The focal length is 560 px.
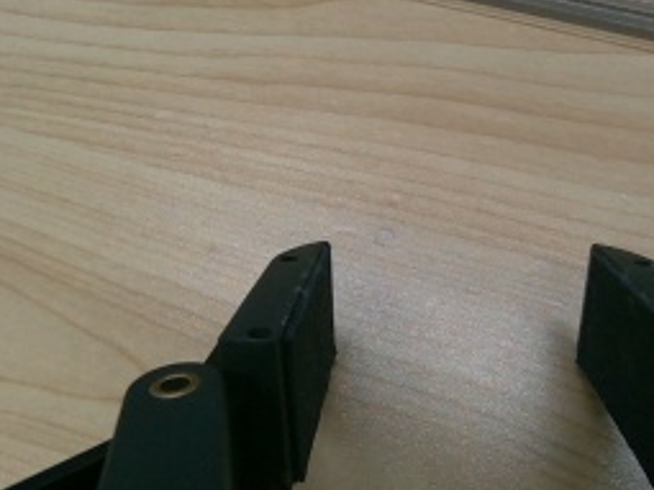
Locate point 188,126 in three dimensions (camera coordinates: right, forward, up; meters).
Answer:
(-0.035, 0.151, 0.030)

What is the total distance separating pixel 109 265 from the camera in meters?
0.13

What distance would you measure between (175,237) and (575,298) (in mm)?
90

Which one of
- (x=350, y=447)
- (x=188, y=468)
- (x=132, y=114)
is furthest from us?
(x=132, y=114)

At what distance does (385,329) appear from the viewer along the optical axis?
0.376 ft

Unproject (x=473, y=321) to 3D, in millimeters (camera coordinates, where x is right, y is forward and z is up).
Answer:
(31, 113, -16)

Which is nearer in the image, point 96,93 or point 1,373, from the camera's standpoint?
point 1,373

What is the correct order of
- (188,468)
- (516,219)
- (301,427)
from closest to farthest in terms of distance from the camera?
(188,468), (301,427), (516,219)

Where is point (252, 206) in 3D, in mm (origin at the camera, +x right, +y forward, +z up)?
(-17, 136, 9)

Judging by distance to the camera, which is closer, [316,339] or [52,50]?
[316,339]

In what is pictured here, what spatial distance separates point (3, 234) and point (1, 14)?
0.267ft

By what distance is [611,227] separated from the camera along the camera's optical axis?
0.12 m

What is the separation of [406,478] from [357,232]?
55mm

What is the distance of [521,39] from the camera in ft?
0.51

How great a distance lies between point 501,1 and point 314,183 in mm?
86

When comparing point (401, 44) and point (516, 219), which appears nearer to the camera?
point (516, 219)

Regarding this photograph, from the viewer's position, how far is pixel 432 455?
0.328ft

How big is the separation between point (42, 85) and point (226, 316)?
91 mm

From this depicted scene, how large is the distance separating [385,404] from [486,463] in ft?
0.07

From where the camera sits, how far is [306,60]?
16.0cm

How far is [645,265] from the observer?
0.08 meters

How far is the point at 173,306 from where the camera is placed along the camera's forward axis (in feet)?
0.41

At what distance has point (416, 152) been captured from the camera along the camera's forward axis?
0.14 m
